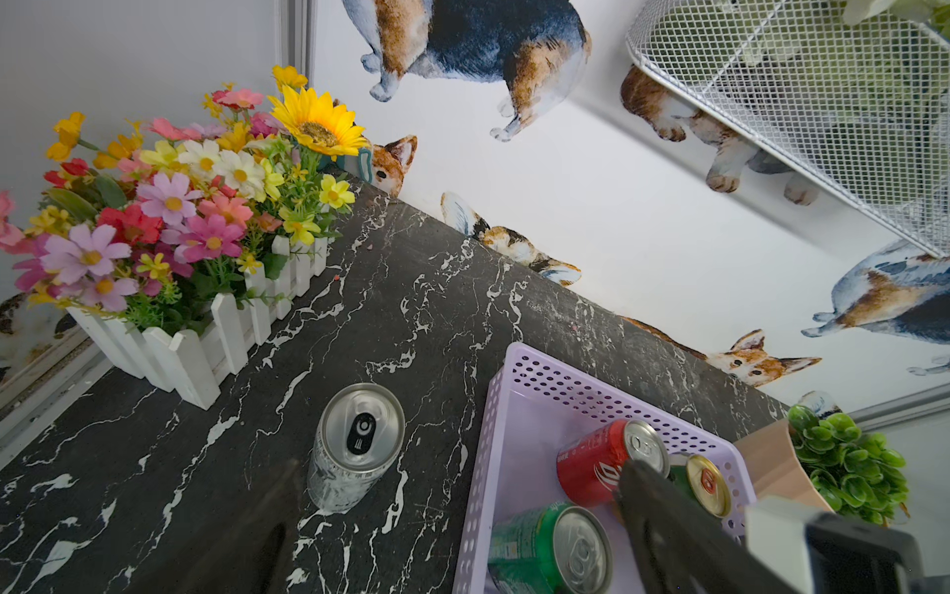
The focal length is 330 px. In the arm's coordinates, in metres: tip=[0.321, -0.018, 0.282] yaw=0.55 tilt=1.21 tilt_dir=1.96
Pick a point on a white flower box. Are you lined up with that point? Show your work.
White flower box: pixel (186, 362)
Spot straight below the gripper: (342, 555)
Offset right in the picture ≈ -0.146 m
Offset up in the picture ≈ 0.100 m
Picture right, in the arm's axes = (cos(yaw), sin(yaw)) = (cos(0.55), sin(0.55)) = (0.853, 0.523)
Picture up, in the arm's axes = (-sin(yaw), cos(yaw)) = (-0.523, 0.853)
Move = offset right * picture right + offset up * picture up = -0.146 * (0.853, 0.523) + 0.100 * (-0.523, 0.853) = (-0.177, 0.009) m
Target = tip + move = (0.321, -0.018) + (-0.177, 0.009) = (0.144, -0.009) m
Length of the move = sqrt((-0.177)^2 + 0.009^2) = 0.177 m
Lined up (within 0.02 m)? 0.177 >= 0.02, so no
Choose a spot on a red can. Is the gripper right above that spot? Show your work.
Red can: pixel (592, 461)
Spot straight below the gripper: (342, 555)
Offset right in the picture ≈ 0.233 m
Offset up in the picture ≈ 0.075 m
Picture right, in the arm's axes = (cos(yaw), sin(yaw)) = (cos(0.55), sin(0.55)) = (0.853, 0.523)
Picture up, in the arm's axes = (-sin(yaw), cos(yaw)) = (-0.523, 0.853)
Move = offset right * picture right + offset up * picture up = 0.233 * (0.853, 0.523) + 0.075 * (-0.523, 0.853) = (0.160, 0.186) m
Target = tip + move = (0.321, -0.018) + (0.160, 0.186) = (0.481, 0.168) m
Length of the move = sqrt(0.160^2 + 0.186^2) = 0.245 m
Lined up (within 0.02 m)? 0.245 >= 0.02, so no
